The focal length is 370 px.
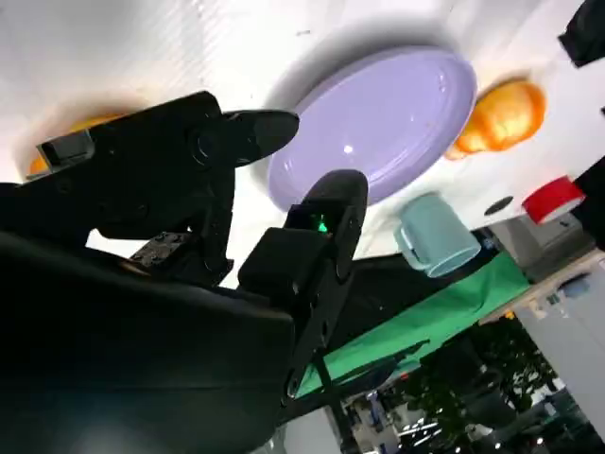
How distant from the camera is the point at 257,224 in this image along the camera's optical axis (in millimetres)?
404

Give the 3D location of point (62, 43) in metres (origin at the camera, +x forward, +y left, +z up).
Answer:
(0.182, 0.119, 0.094)

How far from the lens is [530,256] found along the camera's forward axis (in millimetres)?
2087

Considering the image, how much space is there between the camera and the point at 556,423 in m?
4.151

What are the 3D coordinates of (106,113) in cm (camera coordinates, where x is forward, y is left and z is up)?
(22.4, 11.9, 7.1)

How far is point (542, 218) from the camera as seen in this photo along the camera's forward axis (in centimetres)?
70.6

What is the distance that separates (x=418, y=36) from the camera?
266 millimetres

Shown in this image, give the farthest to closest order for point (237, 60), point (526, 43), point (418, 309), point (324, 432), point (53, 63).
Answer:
1. point (324, 432)
2. point (418, 309)
3. point (526, 43)
4. point (237, 60)
5. point (53, 63)

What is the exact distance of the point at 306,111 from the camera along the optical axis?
0.834 feet

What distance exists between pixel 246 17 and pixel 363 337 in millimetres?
838

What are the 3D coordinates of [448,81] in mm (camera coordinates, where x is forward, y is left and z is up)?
(303, -120, 123)

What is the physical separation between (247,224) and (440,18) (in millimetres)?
253

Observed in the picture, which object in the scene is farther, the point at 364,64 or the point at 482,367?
the point at 482,367

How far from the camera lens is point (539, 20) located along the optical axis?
30.1cm

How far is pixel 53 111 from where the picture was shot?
0.687 ft

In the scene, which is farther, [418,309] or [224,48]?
[418,309]

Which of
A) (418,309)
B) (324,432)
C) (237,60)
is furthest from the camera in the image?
(324,432)

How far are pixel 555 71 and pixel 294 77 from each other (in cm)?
29.7

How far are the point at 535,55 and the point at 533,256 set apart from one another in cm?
207.0

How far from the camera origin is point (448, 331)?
1.170 meters

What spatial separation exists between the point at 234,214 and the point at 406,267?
0.769 meters

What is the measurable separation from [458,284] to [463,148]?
0.780m

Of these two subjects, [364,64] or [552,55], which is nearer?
[364,64]
